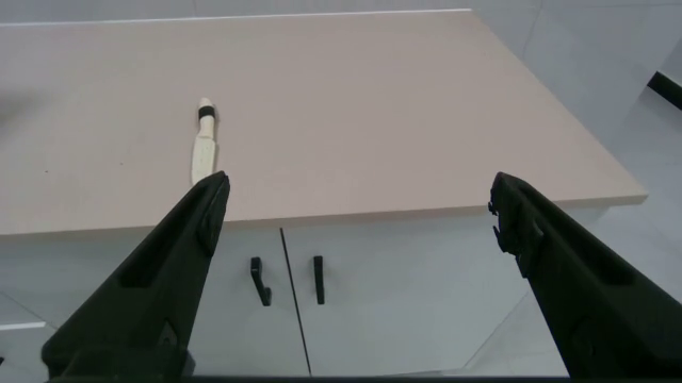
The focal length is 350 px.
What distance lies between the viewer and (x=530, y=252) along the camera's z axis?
0.097 meters

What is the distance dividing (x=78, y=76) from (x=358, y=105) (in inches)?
16.74

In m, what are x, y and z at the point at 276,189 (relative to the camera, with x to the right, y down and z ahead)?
(-0.069, -0.002, 0.385)

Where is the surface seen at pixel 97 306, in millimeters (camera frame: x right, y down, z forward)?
(-48, 23, 69)

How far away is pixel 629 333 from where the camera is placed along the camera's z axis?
0.064 metres

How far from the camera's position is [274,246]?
1.404 ft

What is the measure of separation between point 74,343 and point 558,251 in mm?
105

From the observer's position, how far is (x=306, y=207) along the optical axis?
371mm

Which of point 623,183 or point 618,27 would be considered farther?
point 618,27

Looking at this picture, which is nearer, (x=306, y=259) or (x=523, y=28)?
(x=306, y=259)

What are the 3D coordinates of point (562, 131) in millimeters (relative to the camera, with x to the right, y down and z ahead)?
(294, -80, 454)

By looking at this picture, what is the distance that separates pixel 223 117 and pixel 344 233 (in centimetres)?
22.2

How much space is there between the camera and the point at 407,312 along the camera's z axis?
0.587m

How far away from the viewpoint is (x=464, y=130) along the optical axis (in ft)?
1.462

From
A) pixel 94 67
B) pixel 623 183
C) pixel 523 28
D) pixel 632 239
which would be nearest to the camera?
pixel 623 183

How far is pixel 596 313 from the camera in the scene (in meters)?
0.072

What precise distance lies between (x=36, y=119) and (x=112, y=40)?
0.229 metres

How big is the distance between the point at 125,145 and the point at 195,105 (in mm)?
104

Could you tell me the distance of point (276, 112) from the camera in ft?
1.525

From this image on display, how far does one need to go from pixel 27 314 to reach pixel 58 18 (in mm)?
576

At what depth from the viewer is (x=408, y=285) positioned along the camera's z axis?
0.520 metres

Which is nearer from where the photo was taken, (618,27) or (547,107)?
(547,107)

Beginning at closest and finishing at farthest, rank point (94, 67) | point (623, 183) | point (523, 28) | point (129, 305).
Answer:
point (129, 305)
point (623, 183)
point (94, 67)
point (523, 28)
